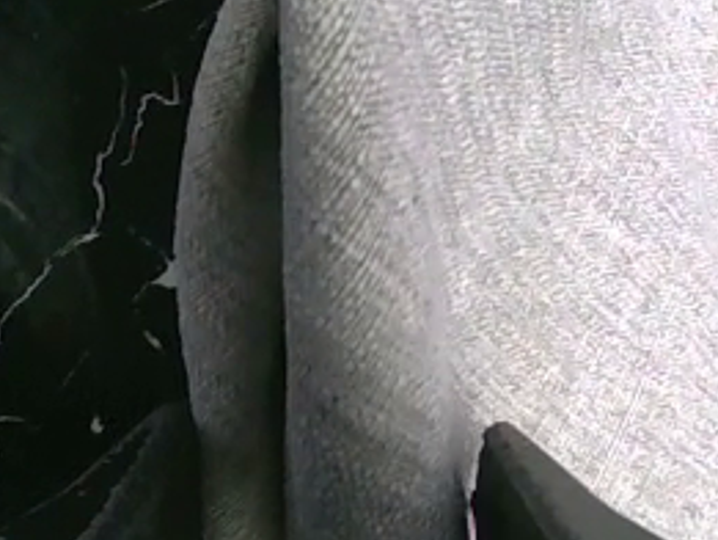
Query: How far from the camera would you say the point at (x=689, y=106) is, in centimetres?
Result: about 20.5 cm
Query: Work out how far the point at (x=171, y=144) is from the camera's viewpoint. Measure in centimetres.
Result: about 15.4 cm
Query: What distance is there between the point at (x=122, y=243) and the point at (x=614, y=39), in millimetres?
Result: about 93 mm
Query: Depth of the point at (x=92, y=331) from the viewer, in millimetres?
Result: about 148 mm
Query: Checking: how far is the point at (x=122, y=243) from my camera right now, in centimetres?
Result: about 15.0 cm
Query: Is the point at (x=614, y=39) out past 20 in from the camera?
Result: no
